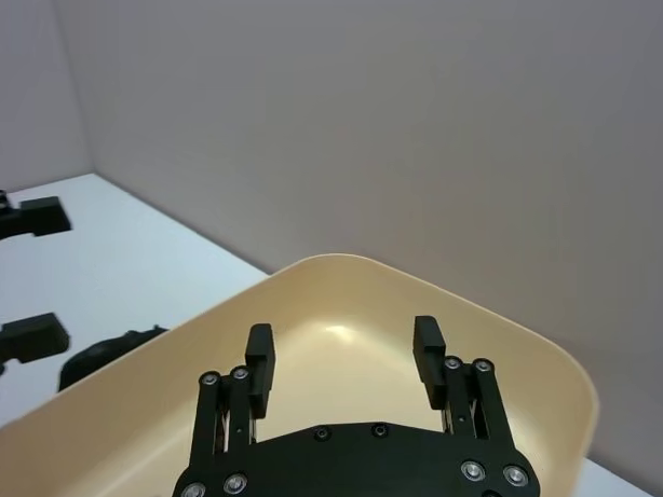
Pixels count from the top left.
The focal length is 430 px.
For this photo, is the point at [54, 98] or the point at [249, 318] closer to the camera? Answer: point at [249, 318]
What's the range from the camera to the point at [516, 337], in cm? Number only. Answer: 30.1
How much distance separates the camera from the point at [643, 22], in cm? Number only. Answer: 19.5
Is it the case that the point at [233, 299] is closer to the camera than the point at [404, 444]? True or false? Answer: False
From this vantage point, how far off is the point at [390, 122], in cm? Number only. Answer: 30.8
